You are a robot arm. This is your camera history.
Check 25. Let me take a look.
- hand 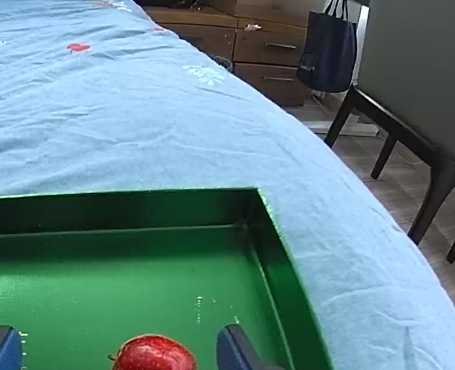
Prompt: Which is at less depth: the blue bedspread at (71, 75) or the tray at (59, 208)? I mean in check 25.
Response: the tray

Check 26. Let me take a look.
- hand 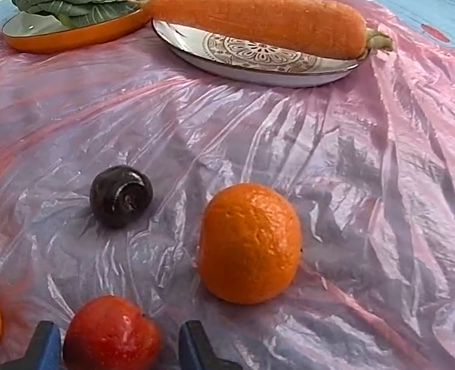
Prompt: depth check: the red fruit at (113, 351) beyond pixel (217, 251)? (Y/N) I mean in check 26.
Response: N

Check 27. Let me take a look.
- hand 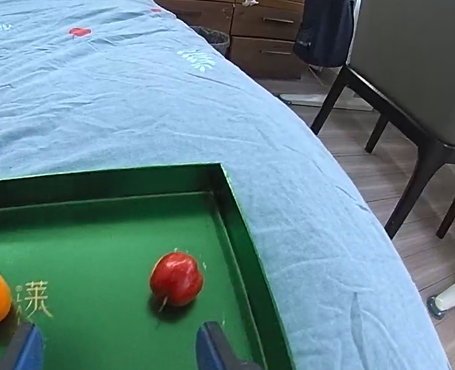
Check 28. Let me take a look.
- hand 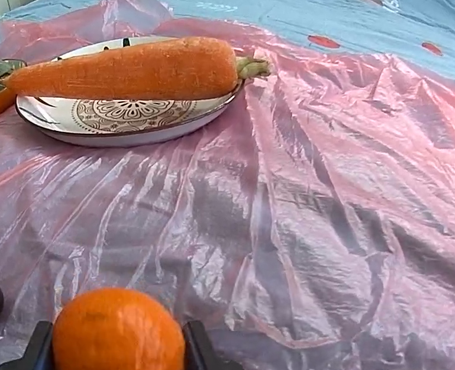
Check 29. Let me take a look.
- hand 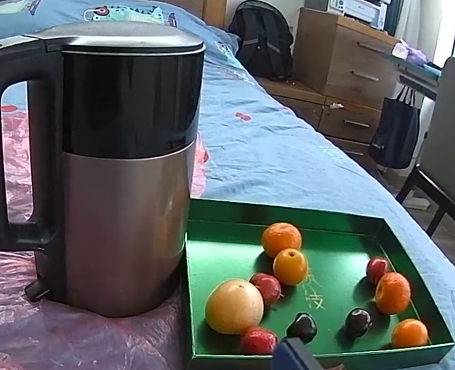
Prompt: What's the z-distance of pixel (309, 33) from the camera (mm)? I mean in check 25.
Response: 1404 mm

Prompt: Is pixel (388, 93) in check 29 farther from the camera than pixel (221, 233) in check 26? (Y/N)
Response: Y

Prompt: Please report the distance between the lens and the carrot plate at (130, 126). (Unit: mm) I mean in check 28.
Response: 240 mm

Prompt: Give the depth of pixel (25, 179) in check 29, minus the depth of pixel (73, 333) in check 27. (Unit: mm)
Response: 221 mm

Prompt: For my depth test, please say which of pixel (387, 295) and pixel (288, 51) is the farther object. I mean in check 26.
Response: pixel (288, 51)

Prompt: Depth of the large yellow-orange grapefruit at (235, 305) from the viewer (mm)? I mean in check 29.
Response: 297 mm

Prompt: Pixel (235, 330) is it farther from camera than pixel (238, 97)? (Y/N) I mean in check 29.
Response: N

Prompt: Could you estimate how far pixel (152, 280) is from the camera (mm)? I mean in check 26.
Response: 140 mm

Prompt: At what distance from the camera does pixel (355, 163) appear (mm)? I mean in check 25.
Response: 1520 mm

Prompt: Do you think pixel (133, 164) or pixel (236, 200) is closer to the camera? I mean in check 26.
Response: pixel (236, 200)

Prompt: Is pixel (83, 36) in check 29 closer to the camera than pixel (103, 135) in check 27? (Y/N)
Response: Y

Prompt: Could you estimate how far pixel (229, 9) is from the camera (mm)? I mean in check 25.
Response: 1474 mm

